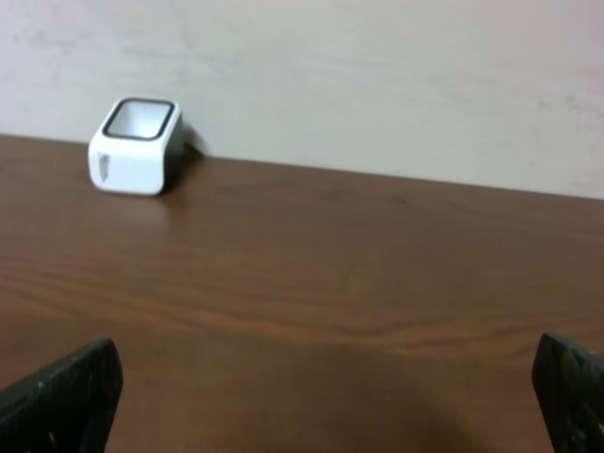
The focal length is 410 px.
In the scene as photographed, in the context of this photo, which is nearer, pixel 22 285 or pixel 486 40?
pixel 22 285

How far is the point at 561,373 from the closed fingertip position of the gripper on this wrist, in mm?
51

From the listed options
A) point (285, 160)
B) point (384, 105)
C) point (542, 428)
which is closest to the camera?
point (542, 428)

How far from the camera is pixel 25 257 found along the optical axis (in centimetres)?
38.3

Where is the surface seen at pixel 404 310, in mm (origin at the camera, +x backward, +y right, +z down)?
(-348, 89, 72)

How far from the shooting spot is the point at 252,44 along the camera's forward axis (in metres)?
0.529

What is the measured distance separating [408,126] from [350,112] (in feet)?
0.270

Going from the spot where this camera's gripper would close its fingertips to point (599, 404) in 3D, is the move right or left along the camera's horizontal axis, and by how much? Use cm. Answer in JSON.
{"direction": "right", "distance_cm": 5.0}

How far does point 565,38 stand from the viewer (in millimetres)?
482

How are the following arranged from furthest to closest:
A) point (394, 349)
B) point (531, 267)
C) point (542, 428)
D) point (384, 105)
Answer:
1. point (384, 105)
2. point (531, 267)
3. point (394, 349)
4. point (542, 428)

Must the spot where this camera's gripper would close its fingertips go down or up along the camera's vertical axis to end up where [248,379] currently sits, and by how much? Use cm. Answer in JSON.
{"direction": "down", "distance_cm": 7.0}

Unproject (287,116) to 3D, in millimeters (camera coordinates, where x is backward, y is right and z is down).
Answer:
(-569, -19, -153)

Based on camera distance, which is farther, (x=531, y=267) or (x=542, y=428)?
(x=531, y=267)

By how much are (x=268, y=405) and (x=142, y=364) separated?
0.095 meters

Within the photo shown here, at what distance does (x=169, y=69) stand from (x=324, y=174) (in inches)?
9.93

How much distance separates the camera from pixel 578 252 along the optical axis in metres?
0.442

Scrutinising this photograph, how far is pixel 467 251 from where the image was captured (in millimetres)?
432

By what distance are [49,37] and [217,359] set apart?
1.692 ft

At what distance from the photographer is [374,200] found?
518 mm

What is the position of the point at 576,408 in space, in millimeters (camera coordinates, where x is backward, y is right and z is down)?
(-78, 55, 36)

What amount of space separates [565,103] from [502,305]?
1.075 ft

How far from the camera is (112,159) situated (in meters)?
0.471

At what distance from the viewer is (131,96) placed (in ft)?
1.909

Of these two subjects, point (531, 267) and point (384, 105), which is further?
point (384, 105)

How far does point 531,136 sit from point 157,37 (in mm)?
518

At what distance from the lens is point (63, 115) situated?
2.001 ft

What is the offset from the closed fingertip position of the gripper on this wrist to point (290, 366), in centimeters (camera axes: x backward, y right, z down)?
(-19.7, -1.3, 6.6)
